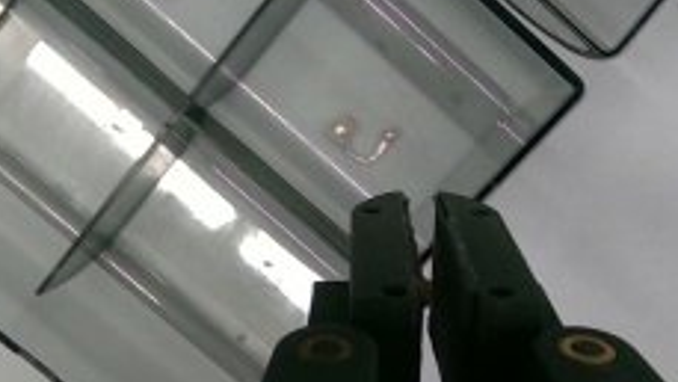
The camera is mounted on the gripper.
Please report the distance between the lens and pixel column 193, row 327.
0.184 m
Calculate the distance from pixel column 421, row 111 to the box near column 185, row 116.
0.063 m
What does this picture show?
A dark two-fingered gripper is held over clear plastic containers with dark rims on a pale surface, with a small curved coppery item in view.
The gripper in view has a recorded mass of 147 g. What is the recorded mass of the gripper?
147 g
So how far away from us is the box near column 185, row 116 in this picture?
0.173 m
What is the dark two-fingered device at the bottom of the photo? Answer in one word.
Gripper
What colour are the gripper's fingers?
The gripper's fingers are black.
